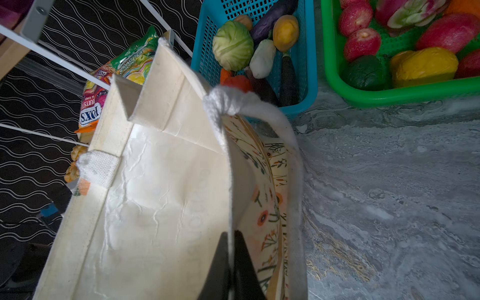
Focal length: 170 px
How far does the cabbage seen at (232, 47) lie from the point of view of this shot (centimetres)? 36.7 centimetres
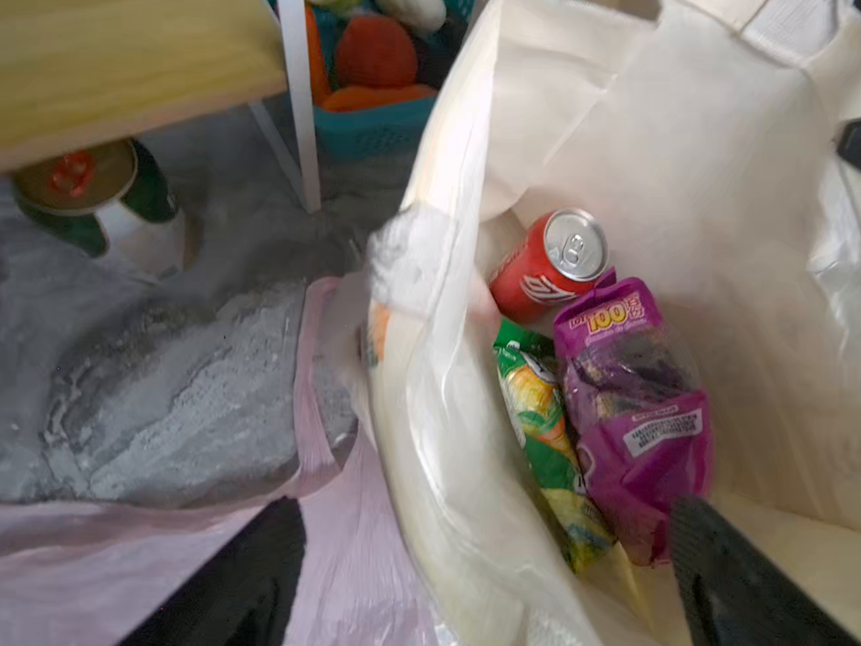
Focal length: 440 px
How far does the pink plastic bag seen at (6, 619) lie from the point of view of this shot (centimetres)? 25.3 centimetres
